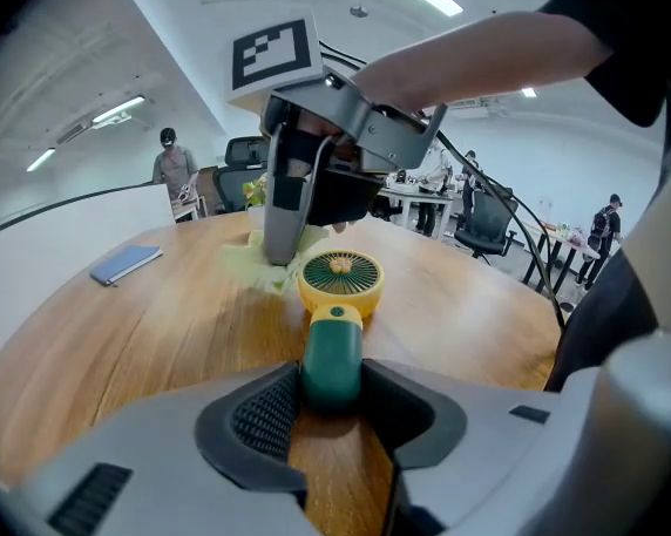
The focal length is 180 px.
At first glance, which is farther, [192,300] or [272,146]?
[192,300]

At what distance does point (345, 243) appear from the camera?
0.351m

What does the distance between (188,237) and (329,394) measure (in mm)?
574

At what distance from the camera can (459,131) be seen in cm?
376.9

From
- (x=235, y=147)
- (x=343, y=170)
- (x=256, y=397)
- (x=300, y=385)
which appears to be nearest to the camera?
(x=256, y=397)

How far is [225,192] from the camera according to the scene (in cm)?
100.3

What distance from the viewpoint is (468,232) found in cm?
171.5

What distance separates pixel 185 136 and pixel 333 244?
5182mm

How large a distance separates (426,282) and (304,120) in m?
0.223

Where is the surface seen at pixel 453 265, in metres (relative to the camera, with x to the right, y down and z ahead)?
(0.200, -0.006, 0.273)

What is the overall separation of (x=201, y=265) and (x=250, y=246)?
0.186 m

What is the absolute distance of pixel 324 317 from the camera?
4.67 inches

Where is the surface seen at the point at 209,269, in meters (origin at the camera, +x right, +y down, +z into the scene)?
(-0.203, 0.000, 0.250)

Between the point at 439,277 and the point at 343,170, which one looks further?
the point at 439,277

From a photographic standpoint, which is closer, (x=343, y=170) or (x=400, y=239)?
(x=343, y=170)

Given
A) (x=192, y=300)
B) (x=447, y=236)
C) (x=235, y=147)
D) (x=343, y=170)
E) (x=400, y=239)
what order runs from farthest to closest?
(x=447, y=236)
(x=235, y=147)
(x=400, y=239)
(x=192, y=300)
(x=343, y=170)

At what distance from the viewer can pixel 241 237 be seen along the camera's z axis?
394mm

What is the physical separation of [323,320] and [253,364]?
0.063 metres

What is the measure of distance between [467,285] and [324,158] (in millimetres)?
240

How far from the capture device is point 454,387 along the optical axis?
0.067 meters

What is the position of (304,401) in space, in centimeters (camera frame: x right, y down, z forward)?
(-2.0, 8.7, 9.7)

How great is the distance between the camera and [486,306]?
17.6 centimetres

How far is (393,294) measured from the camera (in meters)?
0.198
